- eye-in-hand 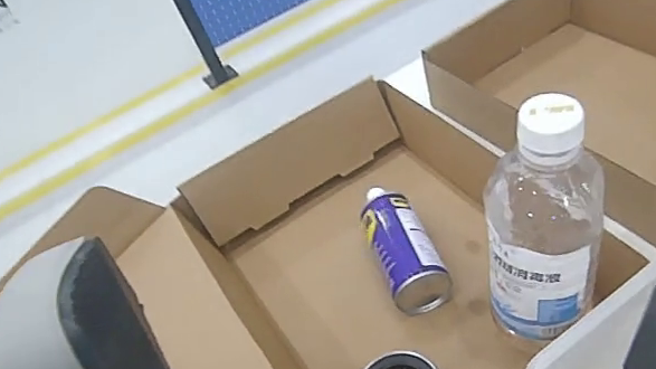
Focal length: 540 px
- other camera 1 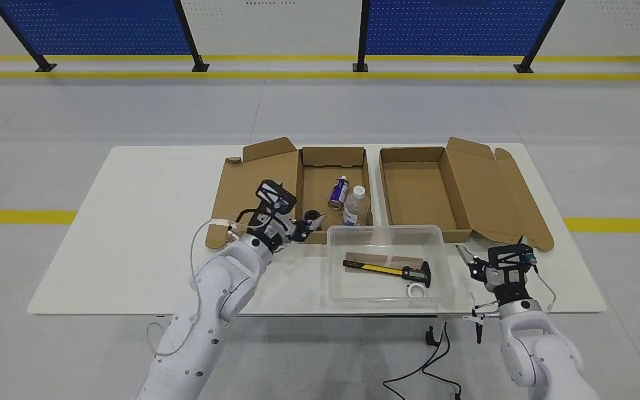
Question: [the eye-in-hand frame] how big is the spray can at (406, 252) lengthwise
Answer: 10.4 cm

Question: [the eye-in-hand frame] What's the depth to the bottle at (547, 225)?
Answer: 26.9 cm

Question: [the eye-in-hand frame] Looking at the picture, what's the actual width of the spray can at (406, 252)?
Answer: 4.1 cm

